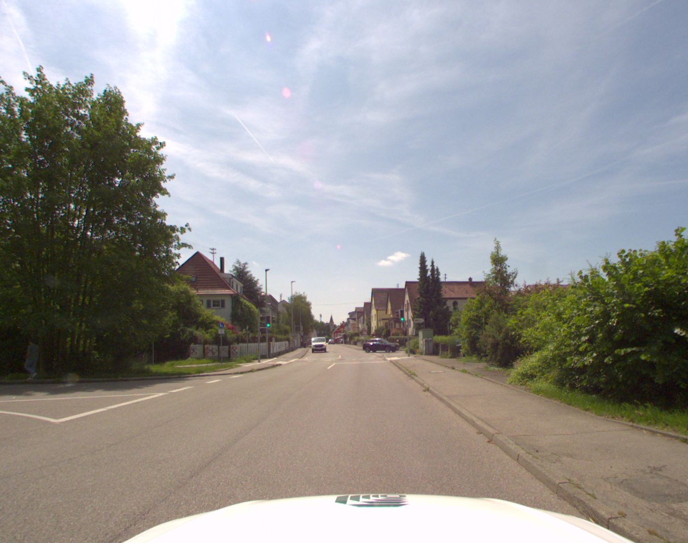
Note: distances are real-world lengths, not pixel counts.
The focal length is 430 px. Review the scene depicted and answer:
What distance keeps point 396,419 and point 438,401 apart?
2256 millimetres

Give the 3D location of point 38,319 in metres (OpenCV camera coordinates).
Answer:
(-12.55, 2.03, 18.47)

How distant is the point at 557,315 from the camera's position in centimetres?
1001

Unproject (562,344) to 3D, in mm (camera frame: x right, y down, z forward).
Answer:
(5001, 1655, 9506)

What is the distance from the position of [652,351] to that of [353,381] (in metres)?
9.81

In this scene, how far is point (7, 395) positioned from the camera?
12.9m

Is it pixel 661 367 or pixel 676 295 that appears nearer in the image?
pixel 661 367

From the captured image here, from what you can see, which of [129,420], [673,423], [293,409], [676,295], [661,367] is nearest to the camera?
[673,423]

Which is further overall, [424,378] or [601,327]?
[424,378]

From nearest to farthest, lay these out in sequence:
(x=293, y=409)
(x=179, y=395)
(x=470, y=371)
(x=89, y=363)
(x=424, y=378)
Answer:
(x=293, y=409) < (x=179, y=395) < (x=424, y=378) < (x=470, y=371) < (x=89, y=363)

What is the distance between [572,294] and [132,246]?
20385 mm

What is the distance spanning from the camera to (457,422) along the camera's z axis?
696cm

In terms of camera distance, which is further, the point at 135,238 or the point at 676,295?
the point at 135,238

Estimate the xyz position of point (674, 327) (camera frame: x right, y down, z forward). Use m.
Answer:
(5.69, 0.96, 7.11)

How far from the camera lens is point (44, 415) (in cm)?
910

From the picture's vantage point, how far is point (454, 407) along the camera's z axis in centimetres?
817

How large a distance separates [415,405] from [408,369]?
29.7 feet

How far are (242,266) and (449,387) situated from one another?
61724mm

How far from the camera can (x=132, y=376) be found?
21405 millimetres

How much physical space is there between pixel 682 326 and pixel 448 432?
14.9 ft

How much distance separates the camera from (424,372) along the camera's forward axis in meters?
16.6

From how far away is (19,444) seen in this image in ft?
21.3

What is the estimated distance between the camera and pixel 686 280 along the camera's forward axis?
26.4ft
